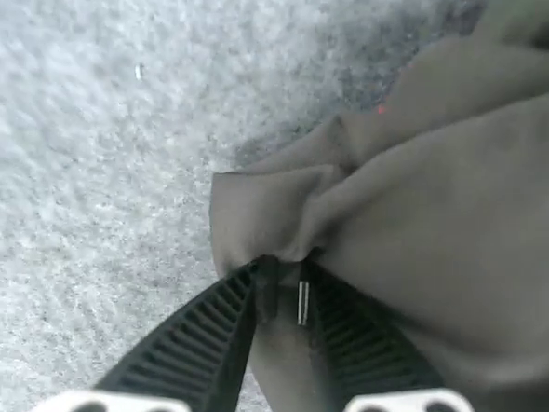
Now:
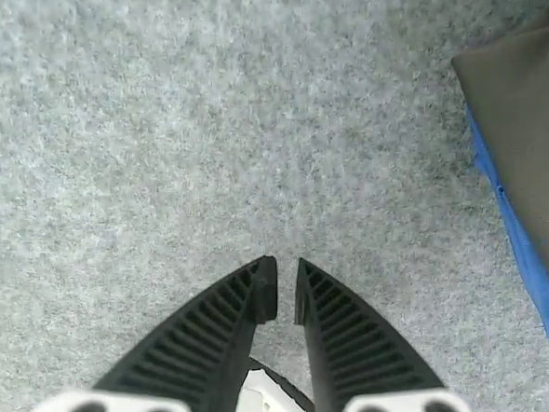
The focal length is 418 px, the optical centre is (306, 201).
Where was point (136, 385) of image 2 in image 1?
on the gripper
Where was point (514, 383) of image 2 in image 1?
out of view
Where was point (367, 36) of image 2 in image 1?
[94, 152]
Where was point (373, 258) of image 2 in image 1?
hidden
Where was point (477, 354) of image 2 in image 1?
out of view
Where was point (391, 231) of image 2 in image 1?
hidden
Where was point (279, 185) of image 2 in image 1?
[42, 319]
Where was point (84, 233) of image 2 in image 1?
out of view
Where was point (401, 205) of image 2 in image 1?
hidden
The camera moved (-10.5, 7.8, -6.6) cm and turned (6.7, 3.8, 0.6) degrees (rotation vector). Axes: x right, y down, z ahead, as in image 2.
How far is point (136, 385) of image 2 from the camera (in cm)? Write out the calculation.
Match in image 1: it moves with the camera, so can't triangulate
Depth by eye ≈ 7.9 cm
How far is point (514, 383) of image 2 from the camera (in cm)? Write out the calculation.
Match in image 1: out of view, so can't triangulate
Depth by eye ≈ 27.4 cm
